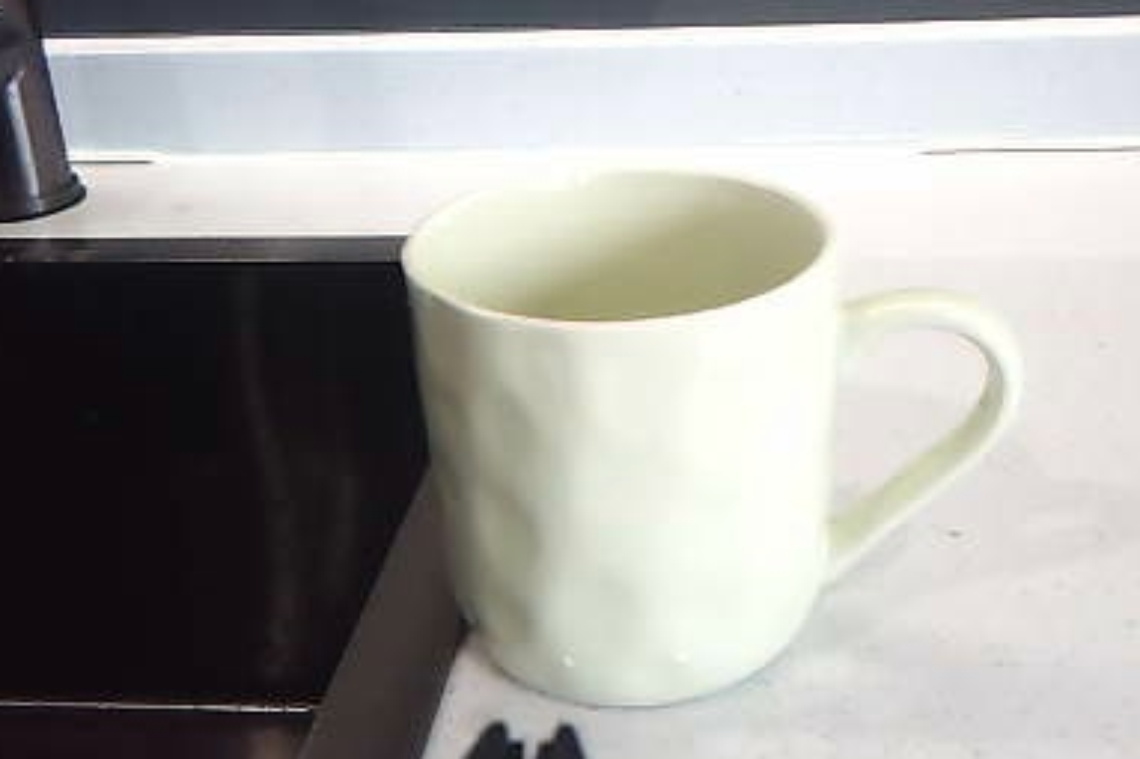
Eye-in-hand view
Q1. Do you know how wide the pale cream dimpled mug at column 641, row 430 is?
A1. 12.4 centimeters

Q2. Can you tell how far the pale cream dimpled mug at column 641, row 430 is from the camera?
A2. 25.6 centimeters

